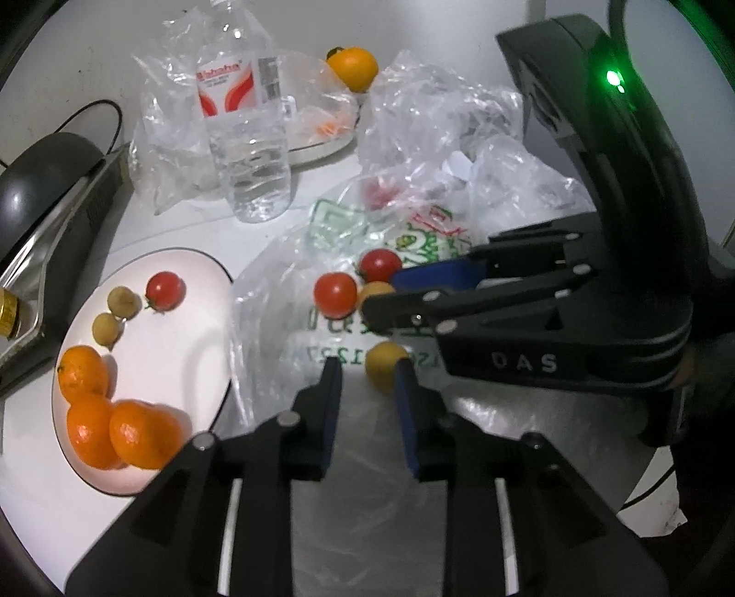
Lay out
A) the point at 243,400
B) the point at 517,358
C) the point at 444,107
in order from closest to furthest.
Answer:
the point at 517,358, the point at 243,400, the point at 444,107

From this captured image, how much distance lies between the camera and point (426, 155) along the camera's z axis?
0.201m

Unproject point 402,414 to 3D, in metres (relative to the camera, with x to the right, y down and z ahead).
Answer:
(0.013, 0.041, 0.092)

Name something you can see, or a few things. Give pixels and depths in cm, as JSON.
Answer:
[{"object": "printed plastic bag", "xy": [337, 335], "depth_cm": 16.8}, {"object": "white plate", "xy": [201, 331], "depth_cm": 16.0}]

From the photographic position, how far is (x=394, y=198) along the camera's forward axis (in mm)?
197

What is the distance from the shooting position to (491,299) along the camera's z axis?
0.090 meters

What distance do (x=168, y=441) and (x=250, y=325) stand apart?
2.92 inches

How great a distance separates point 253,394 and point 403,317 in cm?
7.4

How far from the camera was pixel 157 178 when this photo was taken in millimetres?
242

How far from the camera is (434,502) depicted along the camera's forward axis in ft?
0.341

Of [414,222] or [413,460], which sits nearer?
[413,460]

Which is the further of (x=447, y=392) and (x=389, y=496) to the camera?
(x=447, y=392)

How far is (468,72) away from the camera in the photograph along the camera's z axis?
0.501 metres

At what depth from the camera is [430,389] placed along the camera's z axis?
0.096 m

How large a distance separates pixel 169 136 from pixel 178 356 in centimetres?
21.2

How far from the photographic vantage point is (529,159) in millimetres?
193

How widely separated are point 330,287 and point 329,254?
0.137 feet

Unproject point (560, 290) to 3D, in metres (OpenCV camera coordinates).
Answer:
(0.066, -0.002, 0.079)
